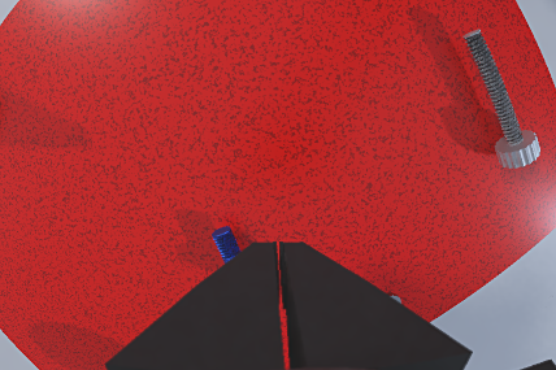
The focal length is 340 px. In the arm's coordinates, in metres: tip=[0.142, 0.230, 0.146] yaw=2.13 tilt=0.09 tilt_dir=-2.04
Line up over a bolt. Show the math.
Bolt: pixel (515, 142)
Where the gripper would land: (278, 196)
Error right in the picture ~ 0.139 m
Error up in the picture ~ 0.039 m
Picture right, in the arm's axes = (cos(yaw), sin(yaw)) = (cos(2.13), sin(2.13)) = (-0.531, 0.848)
Picture up, in the arm's axes = (-sin(yaw), cos(yaw)) = (-0.848, -0.531)
Move = error right * picture right + error up * picture up = 0.139 * (-0.531, 0.848) + 0.039 * (-0.848, -0.531) = (-0.107, 0.097) m
Goal = tip + move = (0.142, 0.230) + (-0.107, 0.097) = (0.035, 0.327) m
Length of the move = sqrt((-0.107)**2 + 0.097**2) = 0.144 m
Lined up to begin with (within 0.02 m)? 0.144 >= 0.02, so no
